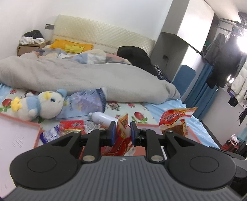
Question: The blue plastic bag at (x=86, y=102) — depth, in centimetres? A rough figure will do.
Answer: 52 cm

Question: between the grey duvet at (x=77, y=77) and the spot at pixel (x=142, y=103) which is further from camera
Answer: The spot at pixel (x=142, y=103)

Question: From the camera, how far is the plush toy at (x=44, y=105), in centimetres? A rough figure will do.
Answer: 38 cm

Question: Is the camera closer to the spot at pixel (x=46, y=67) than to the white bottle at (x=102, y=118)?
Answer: No

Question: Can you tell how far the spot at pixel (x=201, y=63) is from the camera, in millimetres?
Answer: 1970 mm

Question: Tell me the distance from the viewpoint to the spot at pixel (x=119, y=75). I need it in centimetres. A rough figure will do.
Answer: 88 cm

